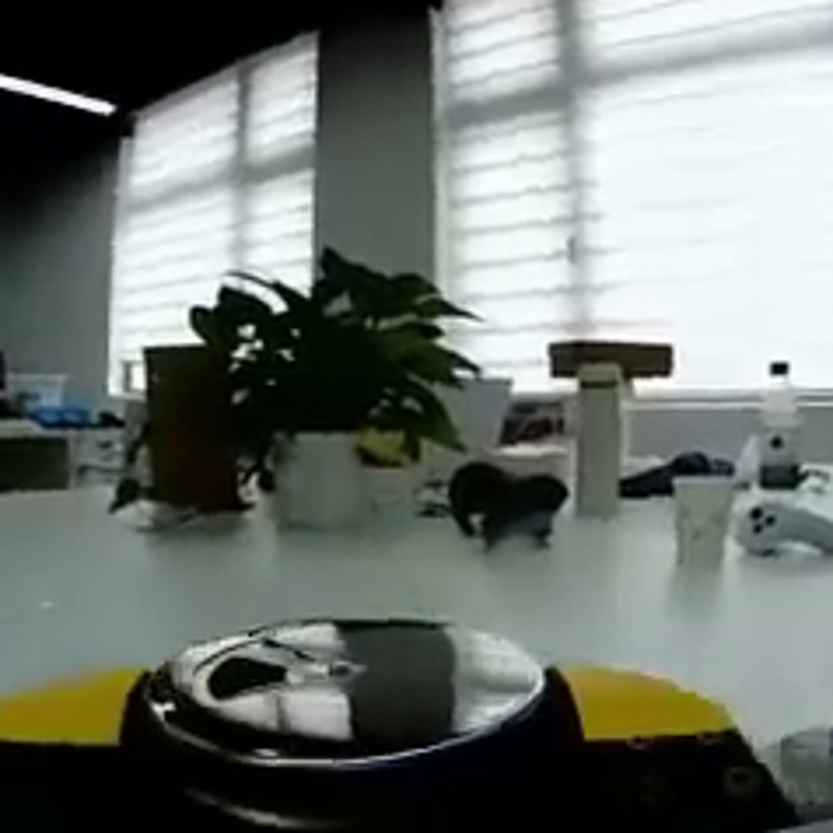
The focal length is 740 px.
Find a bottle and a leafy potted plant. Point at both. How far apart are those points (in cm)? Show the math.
Bottle: at (778, 407), depth ≈ 94.2 cm
Leafy potted plant: at (344, 358), depth ≈ 93.7 cm
Gap across the image ≈ 63.4 cm
Depth gap = 94.2 − 93.7 = 0.5 cm
Straight-line distance = √(gap across the image² + depth gap²) = √(63.4² + 0.5²) = 63.4 cm
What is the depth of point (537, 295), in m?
2.56
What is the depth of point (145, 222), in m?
4.24
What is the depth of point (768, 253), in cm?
202.8
